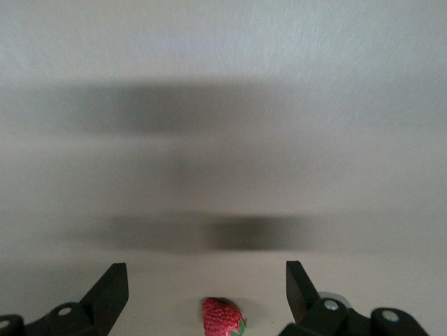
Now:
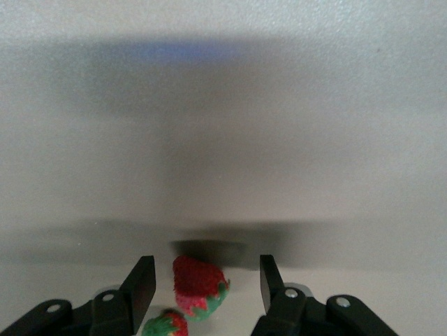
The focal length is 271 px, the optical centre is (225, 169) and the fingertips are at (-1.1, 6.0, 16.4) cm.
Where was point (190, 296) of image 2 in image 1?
[217, 333]
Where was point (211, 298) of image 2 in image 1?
[233, 332]
